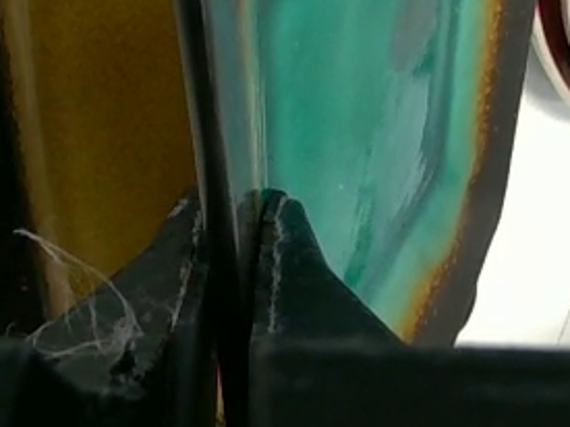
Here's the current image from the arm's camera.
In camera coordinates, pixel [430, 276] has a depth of 25.9cm.
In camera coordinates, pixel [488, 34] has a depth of 23.3cm.
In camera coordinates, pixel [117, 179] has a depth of 22.1cm.
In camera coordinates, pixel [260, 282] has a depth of 10.1cm.
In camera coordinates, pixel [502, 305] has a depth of 39.2cm.
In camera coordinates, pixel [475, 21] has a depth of 22.1cm.
